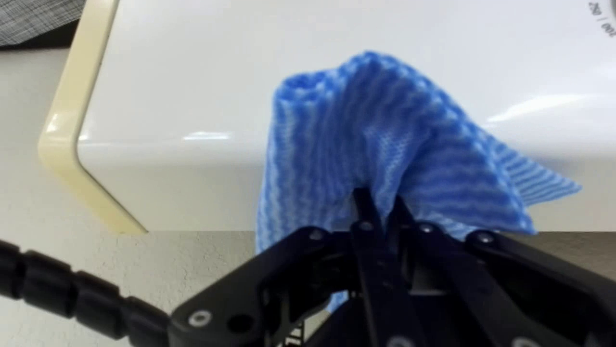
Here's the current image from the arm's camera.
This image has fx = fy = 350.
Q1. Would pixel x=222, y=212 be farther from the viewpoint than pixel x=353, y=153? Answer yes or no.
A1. yes

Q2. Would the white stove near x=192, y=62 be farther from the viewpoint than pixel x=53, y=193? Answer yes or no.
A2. no

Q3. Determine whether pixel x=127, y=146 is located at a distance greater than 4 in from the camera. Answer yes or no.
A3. yes

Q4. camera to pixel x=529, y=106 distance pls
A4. 6.0 in

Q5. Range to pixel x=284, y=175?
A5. 5.8 in

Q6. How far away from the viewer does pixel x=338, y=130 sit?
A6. 5.6 in

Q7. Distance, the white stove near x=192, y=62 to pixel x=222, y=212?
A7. 3.2 in

